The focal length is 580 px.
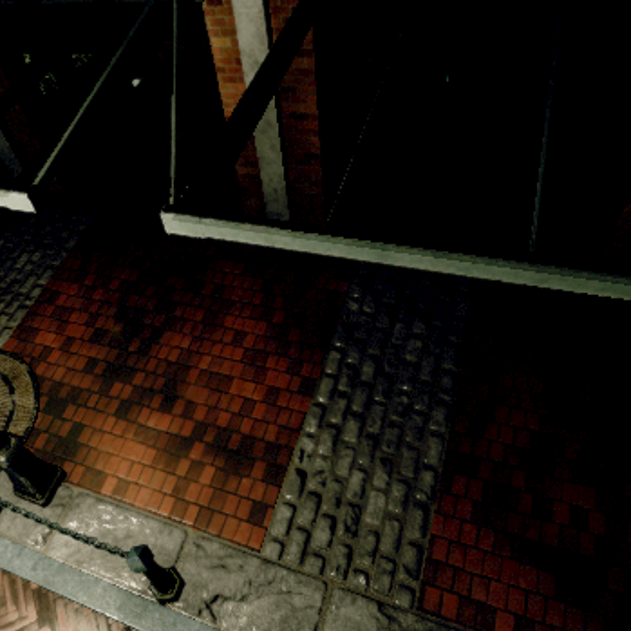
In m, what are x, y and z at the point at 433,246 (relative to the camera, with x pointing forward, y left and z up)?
(3.02, -0.55, 0.34)

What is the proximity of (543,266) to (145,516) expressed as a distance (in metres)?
3.99

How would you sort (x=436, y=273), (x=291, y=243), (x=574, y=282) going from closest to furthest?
(x=574, y=282) → (x=291, y=243) → (x=436, y=273)

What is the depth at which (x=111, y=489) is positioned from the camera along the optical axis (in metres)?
5.30

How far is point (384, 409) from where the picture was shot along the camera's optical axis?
5712 mm

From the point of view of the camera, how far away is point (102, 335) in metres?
6.45

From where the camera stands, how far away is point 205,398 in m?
5.87

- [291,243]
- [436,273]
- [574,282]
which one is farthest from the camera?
[436,273]

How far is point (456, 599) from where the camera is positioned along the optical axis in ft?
15.5

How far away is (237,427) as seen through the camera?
5.66 meters

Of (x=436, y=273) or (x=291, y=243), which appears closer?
(x=291, y=243)

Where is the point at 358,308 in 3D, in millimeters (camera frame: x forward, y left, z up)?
(6468, -410, 76)

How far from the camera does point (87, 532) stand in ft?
16.5

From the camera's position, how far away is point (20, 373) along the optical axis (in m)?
6.12

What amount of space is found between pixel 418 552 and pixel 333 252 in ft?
9.62

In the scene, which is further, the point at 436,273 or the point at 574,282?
the point at 436,273

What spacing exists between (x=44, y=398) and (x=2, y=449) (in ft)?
4.69

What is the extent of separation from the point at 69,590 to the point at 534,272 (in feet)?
14.6

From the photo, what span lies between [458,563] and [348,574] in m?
0.87

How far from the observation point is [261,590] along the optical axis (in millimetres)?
4740

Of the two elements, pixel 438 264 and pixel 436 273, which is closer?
pixel 438 264

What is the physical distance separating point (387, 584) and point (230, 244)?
4215 millimetres

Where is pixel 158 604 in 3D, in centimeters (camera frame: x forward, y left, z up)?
(466, 133, -241)
